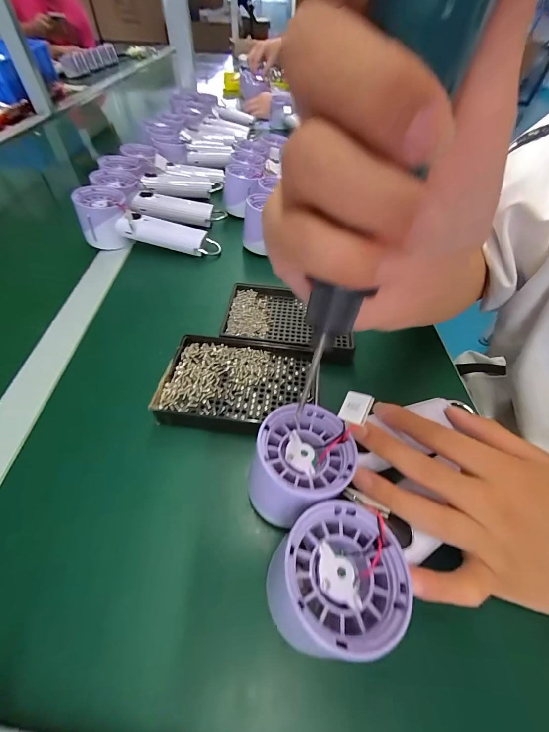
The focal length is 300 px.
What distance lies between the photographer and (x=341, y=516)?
17.1cm

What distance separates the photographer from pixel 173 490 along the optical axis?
362 mm

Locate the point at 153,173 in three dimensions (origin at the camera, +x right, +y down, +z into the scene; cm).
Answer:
(-20.6, -32.8, 50.8)

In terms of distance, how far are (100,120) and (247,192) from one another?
1.916m

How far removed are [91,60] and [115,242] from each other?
1.591 metres

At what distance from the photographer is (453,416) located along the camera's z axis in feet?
0.779

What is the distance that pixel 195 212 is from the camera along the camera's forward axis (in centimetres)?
46.5

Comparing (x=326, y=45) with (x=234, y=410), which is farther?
(x=234, y=410)

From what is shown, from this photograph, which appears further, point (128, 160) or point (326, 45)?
point (128, 160)

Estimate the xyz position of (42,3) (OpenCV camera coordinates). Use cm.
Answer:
(-118.3, -184.5, 151.9)

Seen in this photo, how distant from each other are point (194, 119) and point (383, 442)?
0.836 m

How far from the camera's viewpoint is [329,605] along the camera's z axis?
0.145 m

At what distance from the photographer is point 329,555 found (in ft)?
0.522

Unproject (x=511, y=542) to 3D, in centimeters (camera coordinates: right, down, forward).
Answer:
(13.6, 10.2, 17.2)

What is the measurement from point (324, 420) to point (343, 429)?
0.54 inches

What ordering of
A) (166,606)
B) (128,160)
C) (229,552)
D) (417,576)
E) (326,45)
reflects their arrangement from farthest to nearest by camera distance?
(128,160)
(229,552)
(166,606)
(417,576)
(326,45)

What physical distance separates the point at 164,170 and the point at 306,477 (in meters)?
0.575

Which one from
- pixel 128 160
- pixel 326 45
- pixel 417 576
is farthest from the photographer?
pixel 128 160

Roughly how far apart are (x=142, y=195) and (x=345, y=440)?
47.8cm

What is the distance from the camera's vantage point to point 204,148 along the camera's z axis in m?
0.623

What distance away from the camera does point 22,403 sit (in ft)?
0.960

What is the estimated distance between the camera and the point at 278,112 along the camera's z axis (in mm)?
800

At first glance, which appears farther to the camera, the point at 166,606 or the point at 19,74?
the point at 19,74
